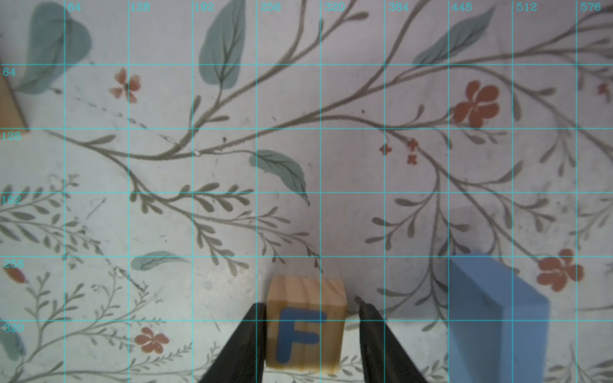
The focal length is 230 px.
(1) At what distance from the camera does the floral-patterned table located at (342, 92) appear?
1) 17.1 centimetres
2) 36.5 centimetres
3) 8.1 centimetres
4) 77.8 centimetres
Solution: 3) 8.1 centimetres
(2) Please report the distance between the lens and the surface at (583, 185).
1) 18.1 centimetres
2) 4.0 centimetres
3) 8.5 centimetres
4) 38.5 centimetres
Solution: 3) 8.5 centimetres
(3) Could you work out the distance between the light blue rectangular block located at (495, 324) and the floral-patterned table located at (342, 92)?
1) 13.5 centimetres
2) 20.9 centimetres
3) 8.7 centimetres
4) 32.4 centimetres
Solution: 3) 8.7 centimetres
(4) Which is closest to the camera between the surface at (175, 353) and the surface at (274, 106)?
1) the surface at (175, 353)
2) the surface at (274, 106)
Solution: 2) the surface at (274, 106)
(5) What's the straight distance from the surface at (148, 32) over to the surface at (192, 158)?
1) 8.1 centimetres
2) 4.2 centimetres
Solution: 2) 4.2 centimetres
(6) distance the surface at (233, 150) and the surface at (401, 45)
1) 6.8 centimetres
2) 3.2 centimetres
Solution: 1) 6.8 centimetres
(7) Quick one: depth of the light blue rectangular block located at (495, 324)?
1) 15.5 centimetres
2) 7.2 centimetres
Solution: 2) 7.2 centimetres
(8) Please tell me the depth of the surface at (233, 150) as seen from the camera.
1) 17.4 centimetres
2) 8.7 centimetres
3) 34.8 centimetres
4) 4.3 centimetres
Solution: 2) 8.7 centimetres
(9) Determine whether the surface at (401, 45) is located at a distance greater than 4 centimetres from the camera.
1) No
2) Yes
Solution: 2) Yes
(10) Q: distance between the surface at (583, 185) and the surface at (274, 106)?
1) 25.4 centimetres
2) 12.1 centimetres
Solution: 2) 12.1 centimetres
